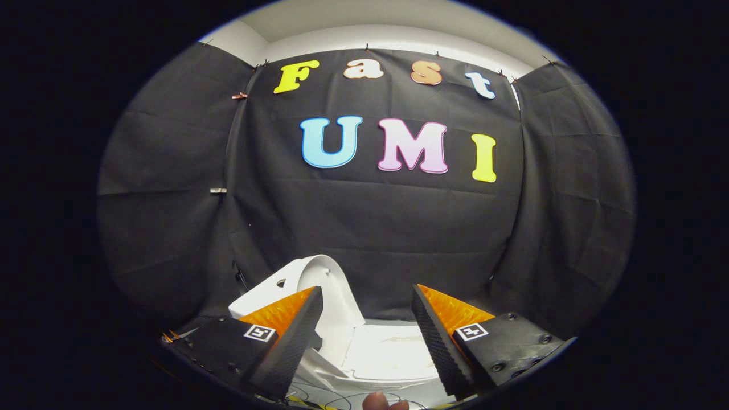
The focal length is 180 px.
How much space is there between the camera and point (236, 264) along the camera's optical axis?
97.2 centimetres

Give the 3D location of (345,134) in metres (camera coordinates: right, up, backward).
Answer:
(-0.124, 0.441, -0.881)

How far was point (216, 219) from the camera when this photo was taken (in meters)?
0.825

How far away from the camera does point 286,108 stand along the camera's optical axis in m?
0.866

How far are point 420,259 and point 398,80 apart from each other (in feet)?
4.026

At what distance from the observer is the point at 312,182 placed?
3.011 ft

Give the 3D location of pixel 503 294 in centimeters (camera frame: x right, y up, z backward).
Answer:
(90.4, -67.0, -84.6)

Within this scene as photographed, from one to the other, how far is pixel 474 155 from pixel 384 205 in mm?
587

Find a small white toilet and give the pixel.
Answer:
(393, 356)

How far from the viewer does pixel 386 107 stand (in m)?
0.855

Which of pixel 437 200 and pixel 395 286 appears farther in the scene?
pixel 395 286

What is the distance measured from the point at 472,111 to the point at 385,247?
1044mm

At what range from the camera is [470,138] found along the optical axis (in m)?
0.827

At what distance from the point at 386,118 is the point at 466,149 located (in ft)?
1.542

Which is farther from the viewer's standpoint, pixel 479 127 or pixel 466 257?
pixel 466 257

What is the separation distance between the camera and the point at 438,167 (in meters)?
0.869

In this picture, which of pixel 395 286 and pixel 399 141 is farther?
pixel 395 286

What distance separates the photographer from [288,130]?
34.82 inches
